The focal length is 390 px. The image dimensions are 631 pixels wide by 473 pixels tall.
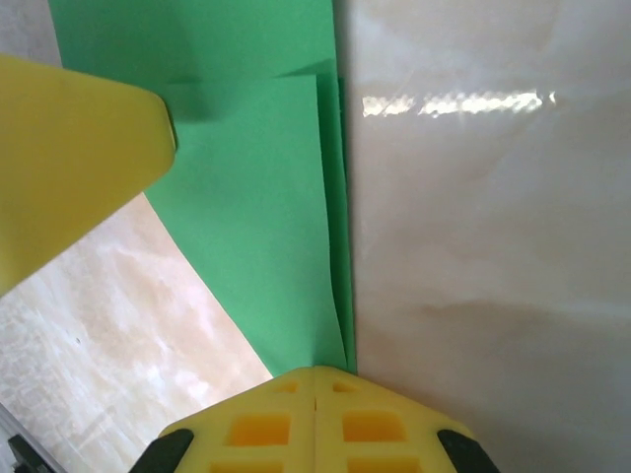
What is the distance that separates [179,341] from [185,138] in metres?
0.071

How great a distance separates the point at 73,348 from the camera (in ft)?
0.645

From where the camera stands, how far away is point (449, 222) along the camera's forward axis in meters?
0.061

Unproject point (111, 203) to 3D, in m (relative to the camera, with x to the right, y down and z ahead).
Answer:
(-0.033, -0.006, 0.062)

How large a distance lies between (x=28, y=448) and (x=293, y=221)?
43.8 centimetres

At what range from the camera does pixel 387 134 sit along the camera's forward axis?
0.062 metres

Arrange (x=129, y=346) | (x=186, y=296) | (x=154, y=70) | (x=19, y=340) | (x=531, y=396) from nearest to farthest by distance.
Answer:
1. (x=531, y=396)
2. (x=154, y=70)
3. (x=186, y=296)
4. (x=129, y=346)
5. (x=19, y=340)

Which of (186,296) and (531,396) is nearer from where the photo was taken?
(531,396)

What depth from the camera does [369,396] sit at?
0.074 meters

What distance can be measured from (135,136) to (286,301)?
0.147ft

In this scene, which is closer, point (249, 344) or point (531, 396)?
point (531, 396)

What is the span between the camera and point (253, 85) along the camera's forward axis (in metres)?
0.071

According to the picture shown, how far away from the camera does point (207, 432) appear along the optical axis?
6.2 cm

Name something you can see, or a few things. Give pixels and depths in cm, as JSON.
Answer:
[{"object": "table", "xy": [454, 101], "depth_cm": 5.5}]

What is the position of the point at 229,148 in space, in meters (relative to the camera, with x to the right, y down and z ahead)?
(-0.018, -0.019, 0.080)

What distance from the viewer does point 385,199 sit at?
2.61 inches

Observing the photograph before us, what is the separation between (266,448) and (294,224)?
1.57 inches

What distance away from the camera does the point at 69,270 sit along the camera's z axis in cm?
16.3
